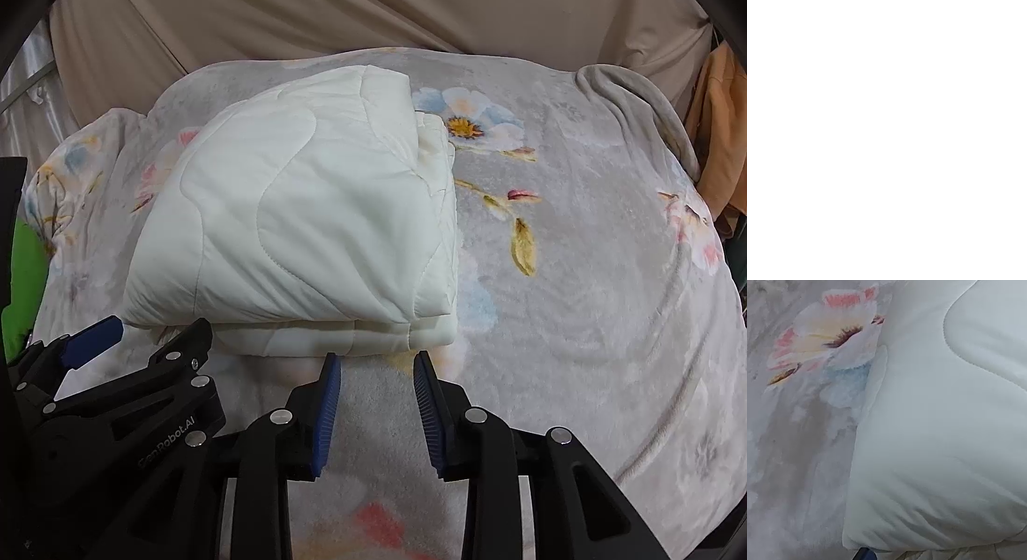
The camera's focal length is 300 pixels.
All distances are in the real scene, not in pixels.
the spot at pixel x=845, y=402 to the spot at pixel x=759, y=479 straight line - 0.119 meters
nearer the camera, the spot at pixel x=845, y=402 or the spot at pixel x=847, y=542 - The spot at pixel x=847, y=542
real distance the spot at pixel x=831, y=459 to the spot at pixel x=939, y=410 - 0.158 meters
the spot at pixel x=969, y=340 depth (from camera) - 0.145 meters
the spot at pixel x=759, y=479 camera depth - 0.282 meters
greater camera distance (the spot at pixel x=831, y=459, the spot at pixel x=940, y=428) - The spot at pixel x=831, y=459
